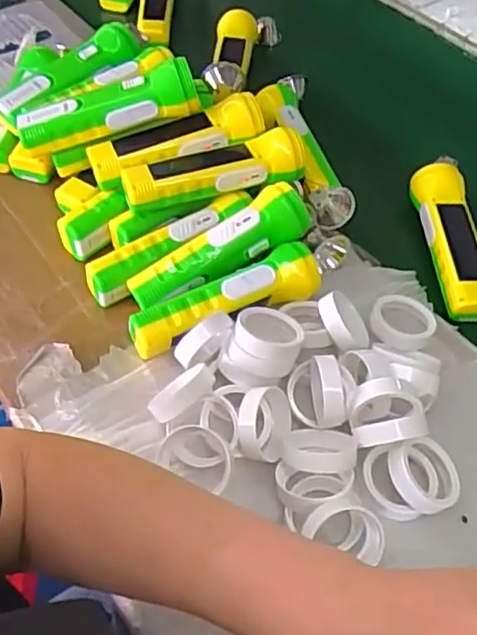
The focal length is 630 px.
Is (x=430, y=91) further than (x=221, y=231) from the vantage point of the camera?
Yes

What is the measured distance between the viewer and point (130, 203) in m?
0.507

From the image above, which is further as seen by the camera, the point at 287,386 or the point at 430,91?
the point at 430,91

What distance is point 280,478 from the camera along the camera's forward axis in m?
0.442

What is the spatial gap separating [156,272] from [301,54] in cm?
39.4

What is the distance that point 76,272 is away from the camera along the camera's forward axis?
1.726ft

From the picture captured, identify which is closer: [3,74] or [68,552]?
[68,552]

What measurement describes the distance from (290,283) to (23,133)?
245mm

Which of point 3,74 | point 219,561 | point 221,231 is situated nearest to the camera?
point 219,561

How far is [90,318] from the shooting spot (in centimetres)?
51.7

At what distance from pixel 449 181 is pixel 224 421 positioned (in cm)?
31.1

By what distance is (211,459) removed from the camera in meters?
0.449

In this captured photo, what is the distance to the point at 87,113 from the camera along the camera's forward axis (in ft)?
1.616

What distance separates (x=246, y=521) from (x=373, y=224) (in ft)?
1.336

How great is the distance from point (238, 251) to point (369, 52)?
39.5 centimetres

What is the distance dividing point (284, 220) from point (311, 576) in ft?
0.971

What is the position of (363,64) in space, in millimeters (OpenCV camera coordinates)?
(149, -303, 752)

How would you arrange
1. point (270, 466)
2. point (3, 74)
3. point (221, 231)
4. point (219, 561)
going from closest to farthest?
point (219, 561) < point (270, 466) < point (221, 231) < point (3, 74)

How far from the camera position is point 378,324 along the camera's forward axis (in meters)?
0.529

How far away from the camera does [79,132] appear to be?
0.496 metres

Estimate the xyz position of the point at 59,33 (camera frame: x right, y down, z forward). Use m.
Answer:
(-0.186, -0.297, 0.643)

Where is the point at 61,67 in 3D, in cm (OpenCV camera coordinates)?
(-15.7, -22.2, 55.0)

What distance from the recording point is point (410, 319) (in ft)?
1.760
